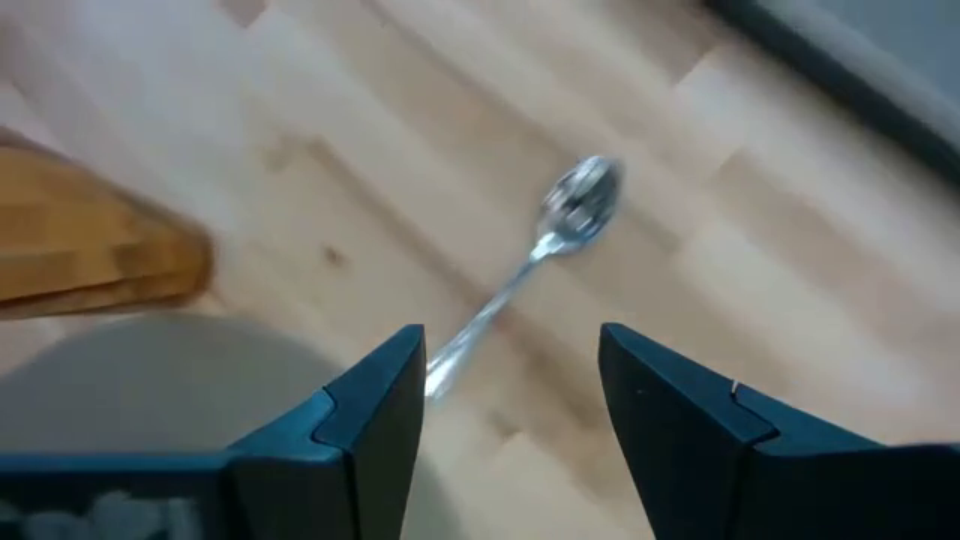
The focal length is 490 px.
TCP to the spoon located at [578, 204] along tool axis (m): 0.184
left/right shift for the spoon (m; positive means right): 0.047
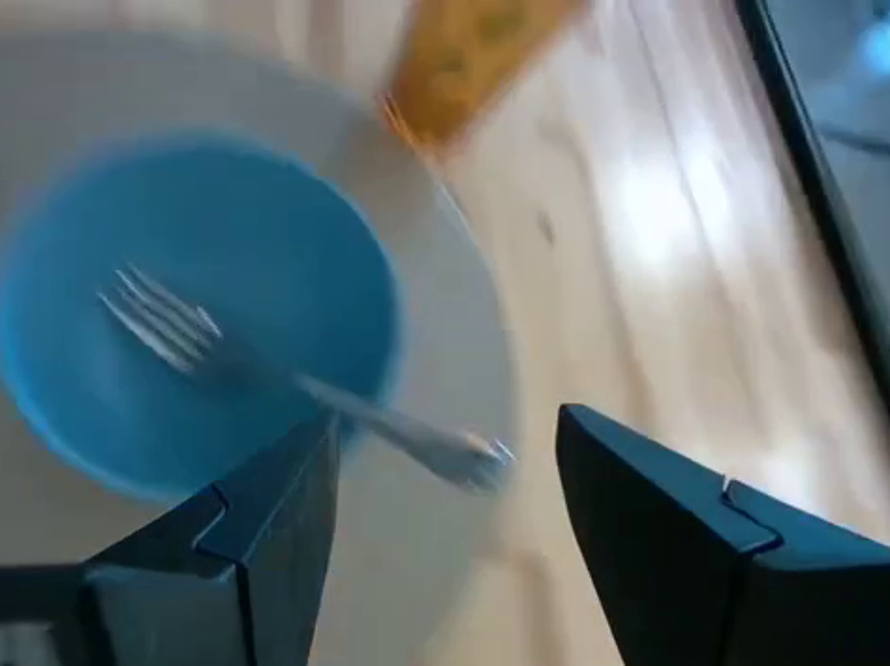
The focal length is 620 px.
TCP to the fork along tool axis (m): 0.165
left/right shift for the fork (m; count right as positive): -0.117
